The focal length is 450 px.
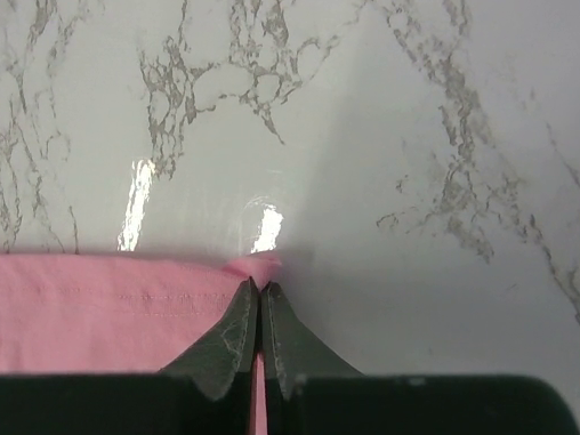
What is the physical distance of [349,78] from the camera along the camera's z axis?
0.139 metres

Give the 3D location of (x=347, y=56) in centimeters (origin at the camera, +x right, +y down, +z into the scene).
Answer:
(1.7, -4.9, 13.9)

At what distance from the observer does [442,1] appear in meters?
0.128

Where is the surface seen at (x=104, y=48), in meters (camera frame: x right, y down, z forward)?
(-0.074, -0.067, 0.175)

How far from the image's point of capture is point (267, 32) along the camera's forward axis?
0.148 m

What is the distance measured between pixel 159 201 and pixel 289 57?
2.81 inches

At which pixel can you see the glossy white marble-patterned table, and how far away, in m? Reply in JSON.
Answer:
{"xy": [281, 94], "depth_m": 0.148}

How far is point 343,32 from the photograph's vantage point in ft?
0.456

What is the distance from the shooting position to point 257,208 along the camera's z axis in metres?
0.153

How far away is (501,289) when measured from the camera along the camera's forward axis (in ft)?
0.414

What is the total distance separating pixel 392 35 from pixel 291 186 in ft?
0.178

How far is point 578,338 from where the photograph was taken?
4.71 inches

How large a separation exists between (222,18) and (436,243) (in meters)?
0.103

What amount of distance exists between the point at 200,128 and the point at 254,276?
57mm

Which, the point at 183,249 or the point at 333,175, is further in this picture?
the point at 183,249

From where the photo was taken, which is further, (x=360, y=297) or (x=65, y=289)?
(x=65, y=289)

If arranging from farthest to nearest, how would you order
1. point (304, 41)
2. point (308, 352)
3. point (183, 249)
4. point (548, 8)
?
point (183, 249), point (304, 41), point (548, 8), point (308, 352)

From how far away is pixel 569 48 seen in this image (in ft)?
0.385
